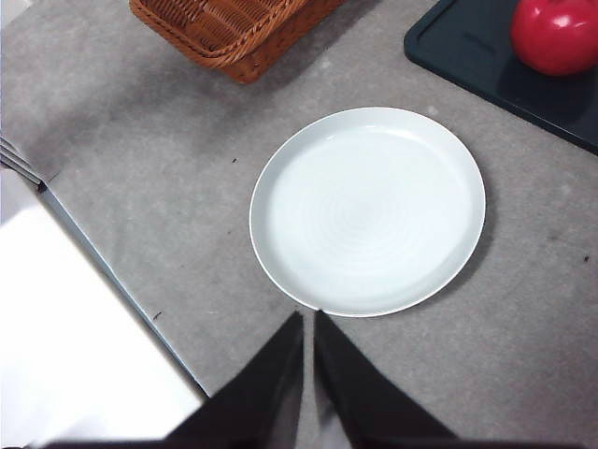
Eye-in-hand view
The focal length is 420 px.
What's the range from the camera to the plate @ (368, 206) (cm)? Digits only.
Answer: 34.8
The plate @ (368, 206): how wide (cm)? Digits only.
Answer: 18.5
